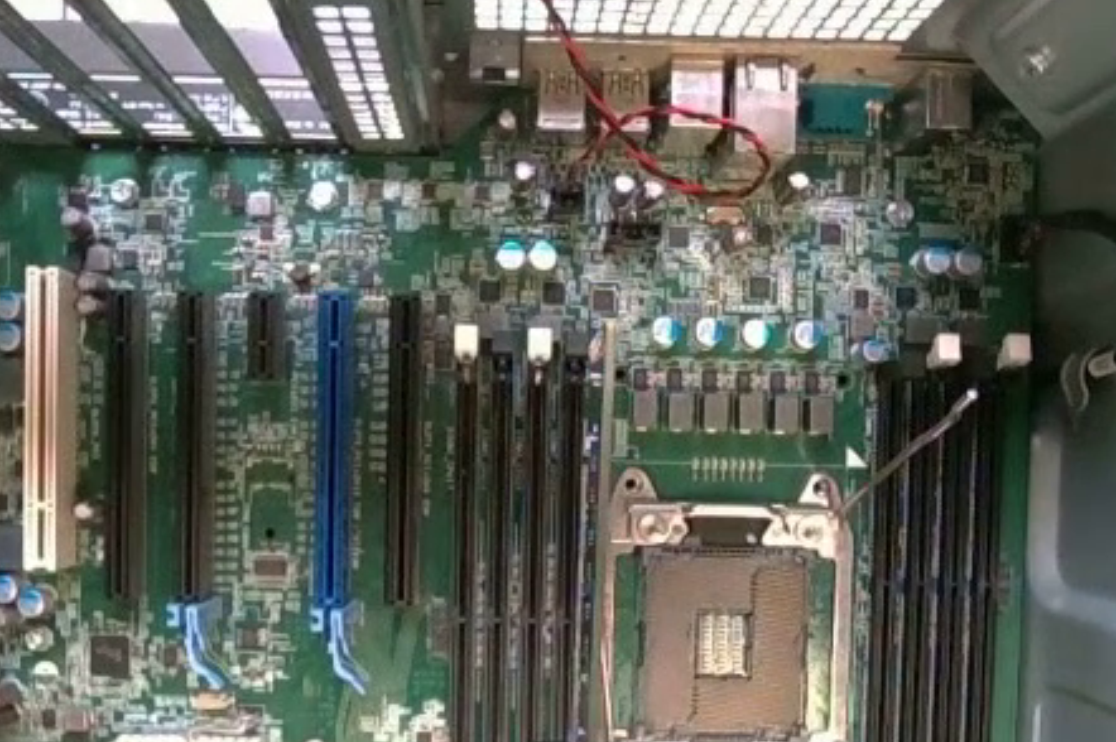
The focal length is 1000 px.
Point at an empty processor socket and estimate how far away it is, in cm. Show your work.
Location: (725, 637)
Opposite edges: (725, 551), (725, 733)
Span in the image = 733 − 551 = 182 px
Actual span ≈ 5.4 cm
Depth = focal length × actual span ÷ span in the image = 1000 × 5.4 ÷ 182 = 29.7 cm
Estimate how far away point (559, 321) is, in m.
0.290
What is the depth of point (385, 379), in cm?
29.4
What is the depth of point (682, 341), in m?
0.294
